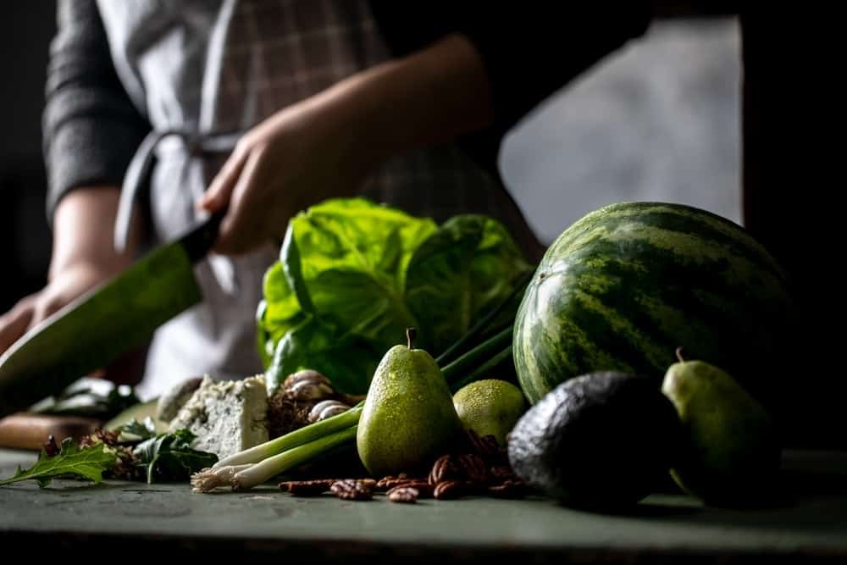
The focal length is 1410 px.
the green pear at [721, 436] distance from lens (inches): 33.2
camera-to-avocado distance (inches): 32.6
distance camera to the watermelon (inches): 36.6
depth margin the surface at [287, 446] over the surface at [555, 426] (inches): 6.3
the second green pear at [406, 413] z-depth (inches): 37.4
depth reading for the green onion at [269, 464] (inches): 38.2
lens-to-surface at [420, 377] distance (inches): 37.7
